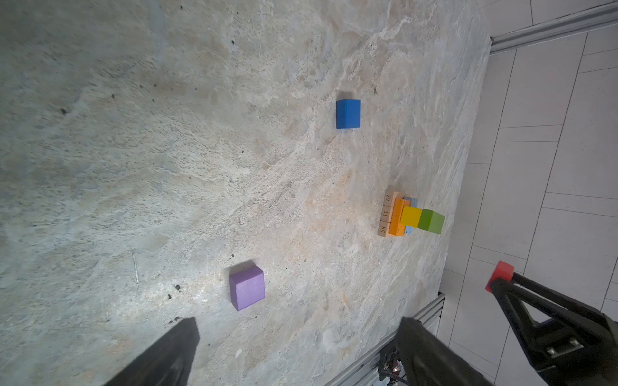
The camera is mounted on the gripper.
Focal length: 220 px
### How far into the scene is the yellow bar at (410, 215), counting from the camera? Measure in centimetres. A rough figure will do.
35 cm

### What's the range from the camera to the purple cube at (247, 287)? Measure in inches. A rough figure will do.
8 in

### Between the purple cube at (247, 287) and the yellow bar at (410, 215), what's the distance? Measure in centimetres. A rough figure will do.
28 cm

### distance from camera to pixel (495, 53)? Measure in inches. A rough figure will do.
25 in

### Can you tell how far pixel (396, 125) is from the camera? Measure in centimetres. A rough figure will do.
36 cm

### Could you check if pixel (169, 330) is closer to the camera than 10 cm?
no

